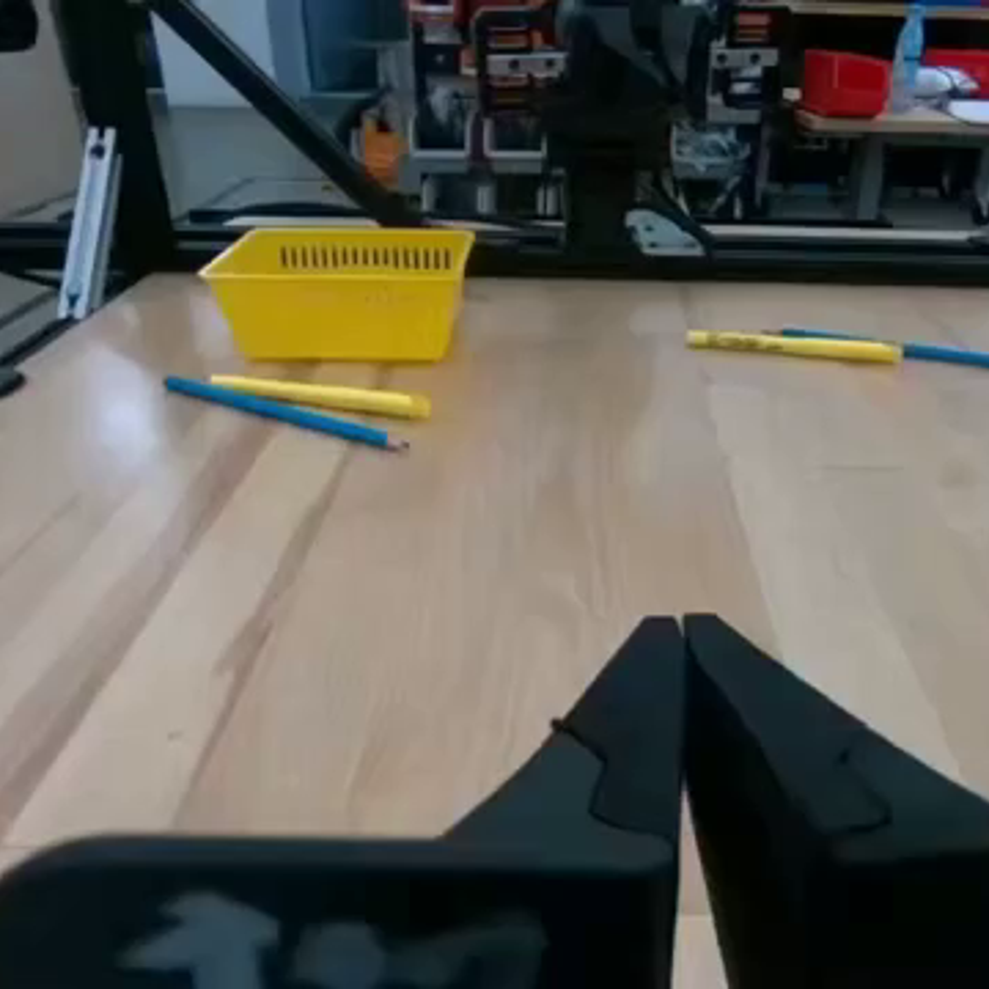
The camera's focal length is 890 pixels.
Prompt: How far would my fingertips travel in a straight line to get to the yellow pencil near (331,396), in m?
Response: It's 0.416 metres.

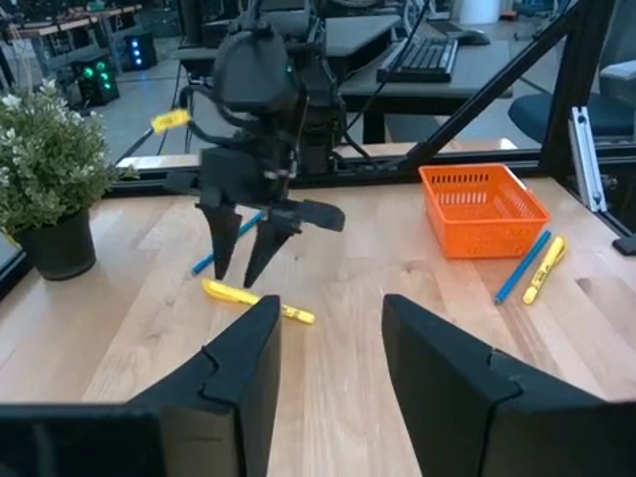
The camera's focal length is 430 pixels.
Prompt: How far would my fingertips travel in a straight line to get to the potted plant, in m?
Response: It's 0.401 metres.

